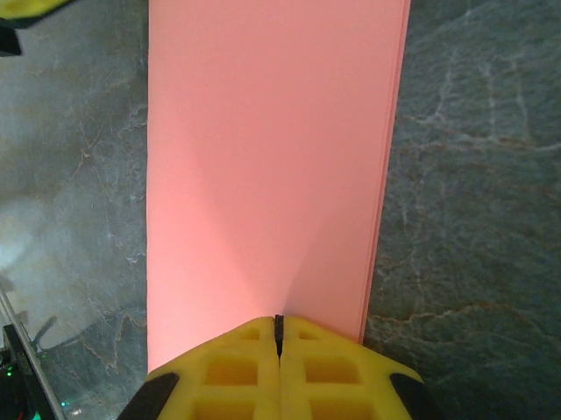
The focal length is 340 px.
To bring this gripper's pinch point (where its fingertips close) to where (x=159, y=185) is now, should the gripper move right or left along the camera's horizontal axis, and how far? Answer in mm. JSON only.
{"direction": "left", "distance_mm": 50}

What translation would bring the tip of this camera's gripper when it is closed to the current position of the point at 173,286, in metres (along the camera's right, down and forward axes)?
(-0.045, -0.004, 0.043)

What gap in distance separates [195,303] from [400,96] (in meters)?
0.10

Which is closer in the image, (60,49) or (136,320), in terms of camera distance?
(136,320)

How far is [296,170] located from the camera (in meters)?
0.09

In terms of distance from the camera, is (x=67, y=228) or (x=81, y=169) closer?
(x=81, y=169)

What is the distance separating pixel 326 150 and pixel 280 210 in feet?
0.07

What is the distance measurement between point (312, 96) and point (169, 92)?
0.217 ft

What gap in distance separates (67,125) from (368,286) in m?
0.21

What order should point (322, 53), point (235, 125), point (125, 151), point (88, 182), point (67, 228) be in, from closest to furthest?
1. point (322, 53)
2. point (235, 125)
3. point (125, 151)
4. point (88, 182)
5. point (67, 228)

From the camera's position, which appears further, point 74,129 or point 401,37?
point 74,129

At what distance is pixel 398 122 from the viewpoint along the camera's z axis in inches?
2.66

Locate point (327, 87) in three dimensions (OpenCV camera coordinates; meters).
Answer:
(0.010, -0.027, 0.077)

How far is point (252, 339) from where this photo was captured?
0.08 meters

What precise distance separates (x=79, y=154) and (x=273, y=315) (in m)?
0.17

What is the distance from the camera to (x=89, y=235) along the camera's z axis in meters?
0.20

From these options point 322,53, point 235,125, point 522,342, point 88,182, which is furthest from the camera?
point 88,182

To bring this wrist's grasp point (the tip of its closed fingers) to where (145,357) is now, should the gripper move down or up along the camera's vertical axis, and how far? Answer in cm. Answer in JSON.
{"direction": "down", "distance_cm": 3.8}

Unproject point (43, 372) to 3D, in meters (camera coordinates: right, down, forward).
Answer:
(-0.244, 0.168, 0.344)

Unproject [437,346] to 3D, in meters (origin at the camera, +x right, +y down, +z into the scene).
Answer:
(0.030, 0.027, 0.067)

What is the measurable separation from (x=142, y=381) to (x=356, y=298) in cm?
14.3

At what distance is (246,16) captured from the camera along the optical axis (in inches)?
3.62

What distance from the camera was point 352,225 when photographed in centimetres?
7.7

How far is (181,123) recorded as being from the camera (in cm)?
12.0

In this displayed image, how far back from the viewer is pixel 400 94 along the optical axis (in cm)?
6.7

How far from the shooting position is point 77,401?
0.862 feet

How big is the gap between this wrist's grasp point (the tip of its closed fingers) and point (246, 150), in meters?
0.05
